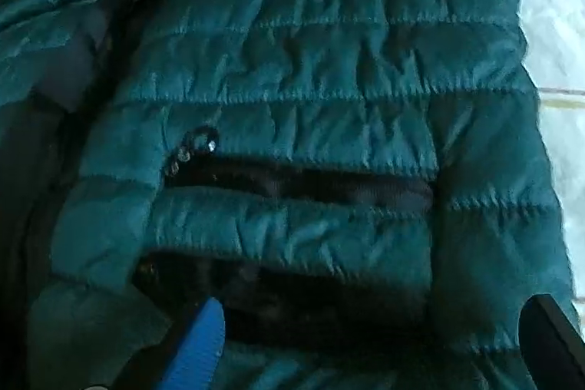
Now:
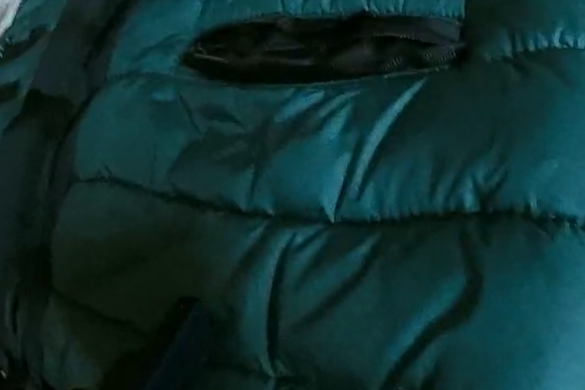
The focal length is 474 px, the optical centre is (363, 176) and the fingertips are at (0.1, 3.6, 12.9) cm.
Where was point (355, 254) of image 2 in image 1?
out of view
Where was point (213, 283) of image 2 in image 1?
out of view
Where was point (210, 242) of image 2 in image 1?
out of view
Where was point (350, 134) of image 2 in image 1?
out of view
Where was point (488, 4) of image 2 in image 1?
[454, 286]
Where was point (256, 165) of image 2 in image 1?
out of view
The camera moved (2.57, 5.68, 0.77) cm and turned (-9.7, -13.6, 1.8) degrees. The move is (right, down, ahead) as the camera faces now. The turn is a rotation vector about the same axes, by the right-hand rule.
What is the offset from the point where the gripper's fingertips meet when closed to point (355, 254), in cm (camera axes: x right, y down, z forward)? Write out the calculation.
Match in image 1: out of view, so can't triangulate
Depth ~ 10.4 cm
Right of the camera = (x - centre x) * depth / focal length = (355 - 363) * 10.4 / 474 = -0.2 cm
Down from the camera = (y - centre y) * depth / focal length = (254 - 176) * 10.4 / 474 = 1.7 cm
From the fingertips = (right, down, depth) - fingertips = (-0.2, 1.7, 10.4) - (0.1, 3.6, 12.9) = (-0.3, -1.9, -2.5) cm
Would the fingertips close on that exact spot? no
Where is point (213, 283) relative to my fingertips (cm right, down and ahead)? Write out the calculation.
Match in image 1: out of view, so can't triangulate
Depth ~ 11.7 cm
Right of the camera ~ -3.9 cm
Down from the camera ~ 2.8 cm
From the fingertips = (right, down, depth) - fingertips = (-3.9, 2.8, 11.7) - (0.1, 3.6, 12.9) = (-4.0, -0.8, -1.2) cm
Would the fingertips close on that exact spot? maybe
